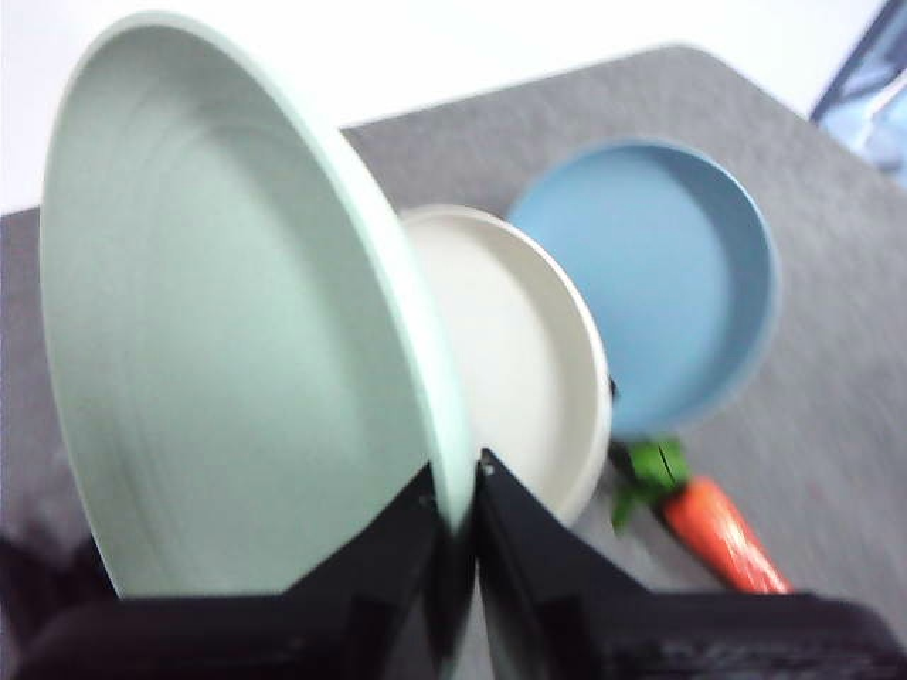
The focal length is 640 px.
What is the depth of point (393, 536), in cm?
9.4
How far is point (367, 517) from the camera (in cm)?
15.9
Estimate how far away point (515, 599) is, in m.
0.08
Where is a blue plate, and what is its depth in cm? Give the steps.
Position in the image: (659, 237)
Edges: (600, 148), (723, 397)
Size in the image = sqrt((723 - 600)^2 + (397 - 148)^2) = 278 px
Real size: about 17.6 cm
Depth = focal length * real size / size in the image = 640 * 17.6 / 278 = 40.5 cm
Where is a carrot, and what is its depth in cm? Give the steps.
Position in the image: (703, 517)
Edges: (706, 563), (749, 527)
Size in the image = sqrt((749 - 706)^2 + (563 - 527)^2) = 56 px
Real size: about 3.6 cm
Depth = focal length * real size / size in the image = 640 * 3.6 / 56 = 41.1 cm
